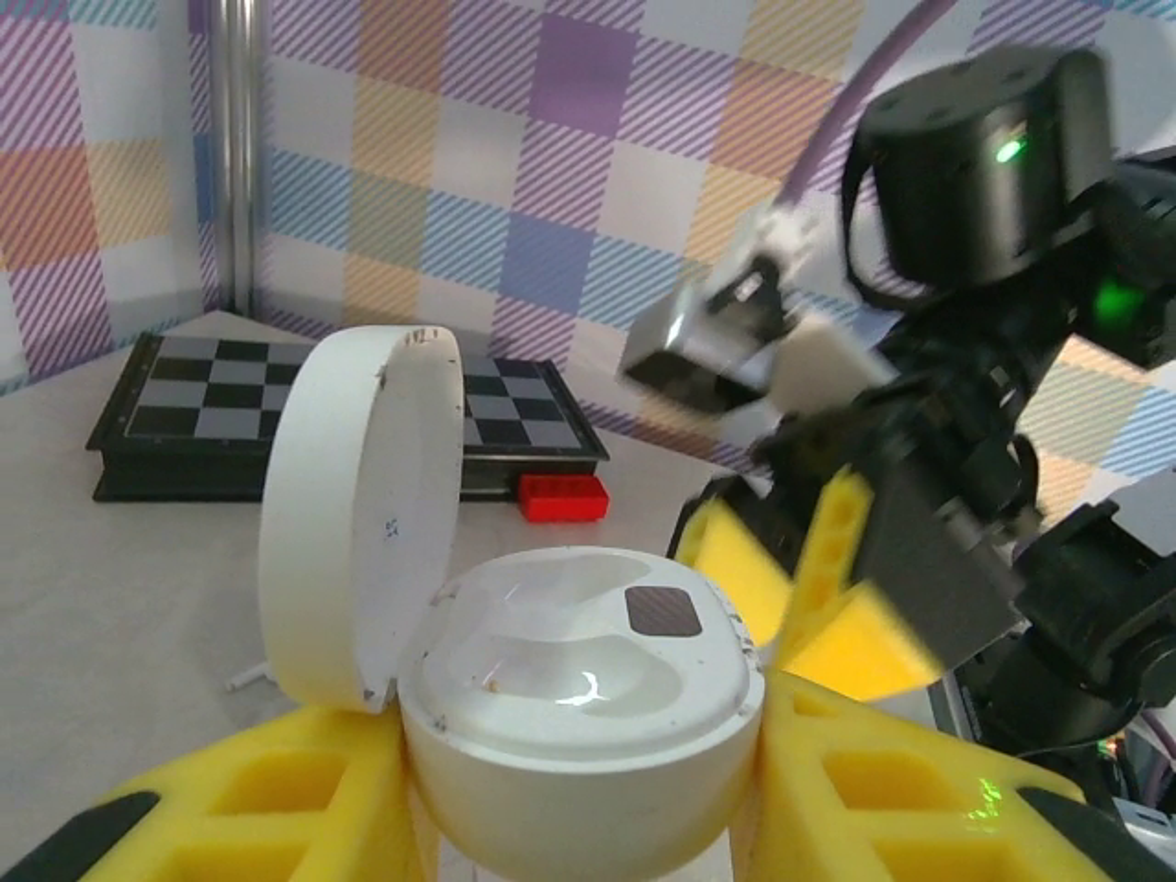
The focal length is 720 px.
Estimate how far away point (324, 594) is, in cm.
6.1
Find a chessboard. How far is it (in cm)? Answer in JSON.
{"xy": [190, 418], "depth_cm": 49.7}
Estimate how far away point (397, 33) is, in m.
0.669
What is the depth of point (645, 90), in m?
0.643
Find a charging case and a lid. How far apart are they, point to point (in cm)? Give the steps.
Charging case: pixel (577, 688), depth ~ 6.9 cm
Lid: pixel (364, 460), depth ~ 6.4 cm
Difference across the image ~ 2.9 cm
Depth difference = 6.9 - 6.4 = 0.5 cm
Distance = sqrt(difference across the image**2 + depth difference**2) = sqrt(2.9**2 + 0.5**2) = 2.9 cm
